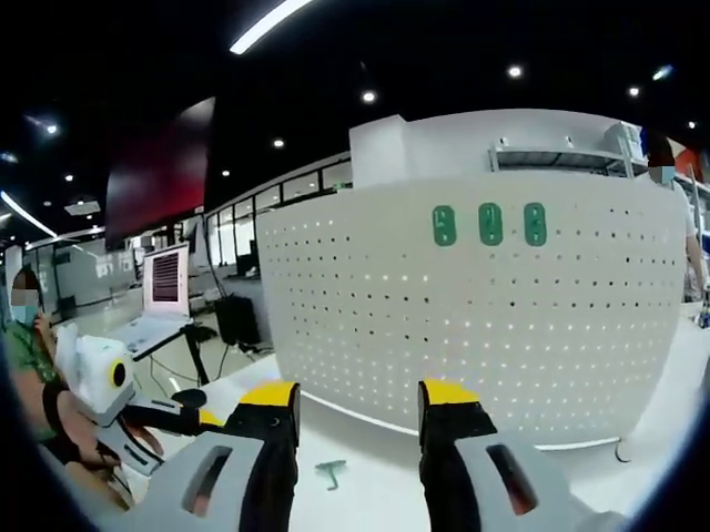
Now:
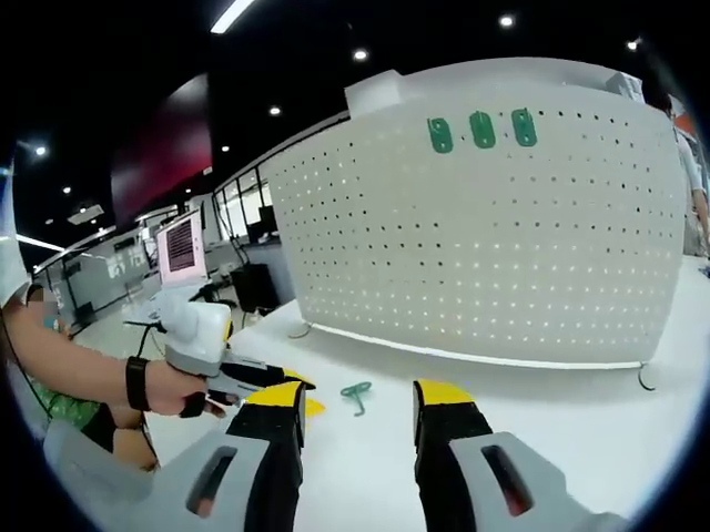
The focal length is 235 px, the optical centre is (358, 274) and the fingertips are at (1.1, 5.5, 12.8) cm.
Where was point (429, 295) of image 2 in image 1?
[412, 368]
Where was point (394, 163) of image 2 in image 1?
[392, 243]
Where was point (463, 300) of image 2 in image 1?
[447, 377]
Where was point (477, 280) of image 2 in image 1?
[464, 358]
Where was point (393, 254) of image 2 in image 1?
[379, 323]
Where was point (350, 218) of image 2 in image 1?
[339, 280]
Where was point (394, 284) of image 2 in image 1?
[376, 352]
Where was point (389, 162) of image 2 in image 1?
[386, 243]
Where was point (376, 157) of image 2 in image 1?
[373, 235]
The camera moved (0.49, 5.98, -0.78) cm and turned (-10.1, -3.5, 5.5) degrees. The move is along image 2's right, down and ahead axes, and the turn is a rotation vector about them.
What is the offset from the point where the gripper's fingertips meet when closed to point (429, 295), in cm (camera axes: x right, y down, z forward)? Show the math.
Match in image 1: (412, 368)
Lens distortion: too large to triangulate
Depth ~ 32.0 cm
Right of the camera ~ 10.0 cm
Down from the camera ~ 3.0 cm
Offset = (right, down, depth) - fingertips = (10.0, 3.0, 32.0) - (1.1, 5.5, 12.8) = (8.9, -2.5, 19.2) cm
Between the fingers? no
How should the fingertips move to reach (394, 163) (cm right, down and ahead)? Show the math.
Match in image 1: (392, 243)
Lens distortion: too large to triangulate
Depth ~ 27.8 cm
Right of the camera ~ 4.6 cm
Down from the camera ~ -14.4 cm
Offset = (right, down, depth) - fingertips = (4.6, -14.4, 27.8) - (1.1, 5.5, 12.8) = (3.5, -19.9, 15.0) cm
Between the fingers? no
